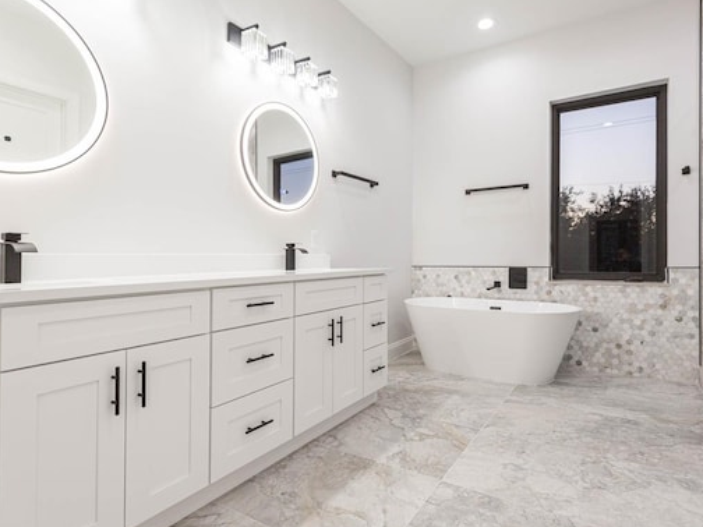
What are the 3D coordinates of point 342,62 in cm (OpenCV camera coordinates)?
(-6, -153, 306)

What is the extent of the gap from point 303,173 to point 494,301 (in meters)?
1.97

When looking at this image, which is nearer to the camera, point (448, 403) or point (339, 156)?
point (448, 403)

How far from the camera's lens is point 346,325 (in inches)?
85.8

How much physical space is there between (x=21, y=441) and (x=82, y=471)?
186mm

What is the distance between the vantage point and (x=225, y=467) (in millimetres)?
1522

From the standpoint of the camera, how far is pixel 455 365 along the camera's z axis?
3.09 m

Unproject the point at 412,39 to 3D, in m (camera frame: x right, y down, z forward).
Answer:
(0.54, -1.96, 3.49)

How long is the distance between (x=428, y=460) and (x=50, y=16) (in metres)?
2.33

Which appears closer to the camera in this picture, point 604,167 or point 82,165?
point 82,165

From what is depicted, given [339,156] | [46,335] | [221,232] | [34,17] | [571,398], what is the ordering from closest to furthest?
[46,335]
[34,17]
[221,232]
[571,398]
[339,156]

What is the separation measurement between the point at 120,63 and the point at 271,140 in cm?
87

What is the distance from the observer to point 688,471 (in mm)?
1637

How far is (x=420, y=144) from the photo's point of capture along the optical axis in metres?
3.95

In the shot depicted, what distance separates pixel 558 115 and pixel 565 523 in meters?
3.13

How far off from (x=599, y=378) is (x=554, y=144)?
6.35 feet

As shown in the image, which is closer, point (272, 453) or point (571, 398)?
point (272, 453)

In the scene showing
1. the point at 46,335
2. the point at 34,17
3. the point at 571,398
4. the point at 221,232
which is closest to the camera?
the point at 46,335

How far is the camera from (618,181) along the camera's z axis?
3.10 m

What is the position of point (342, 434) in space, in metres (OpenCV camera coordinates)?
(-0.04, 0.89, 2.12)

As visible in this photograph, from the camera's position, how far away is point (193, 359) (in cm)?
142

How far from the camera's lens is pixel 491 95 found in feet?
11.7

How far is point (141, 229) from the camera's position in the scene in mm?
1817
